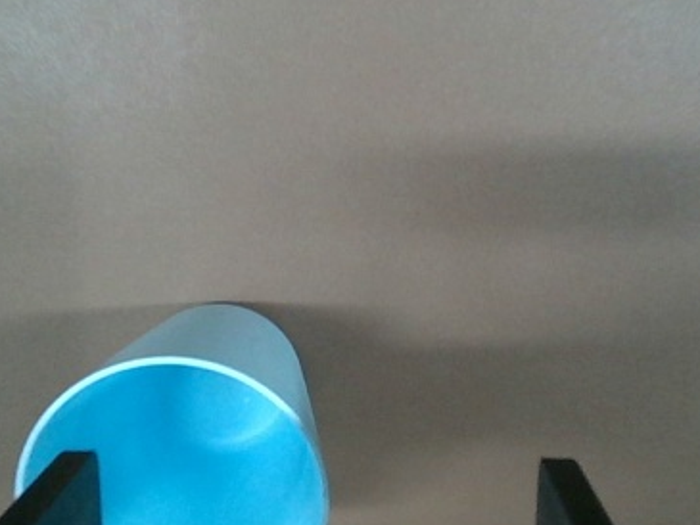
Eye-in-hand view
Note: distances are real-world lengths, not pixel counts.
Prompt: dist the spot at (208,75) to the spot at (108,209)?
Response: 6 cm

Prompt: Compute the depth of the spot at (108,209) in camera coordinates.
Response: 25 cm

Prompt: How far is the spot at (144,211) located from the spot at (81,0)?
Response: 7 cm

Prompt: In this picture, how far from the camera is the spot at (156,464)?
Response: 26 cm

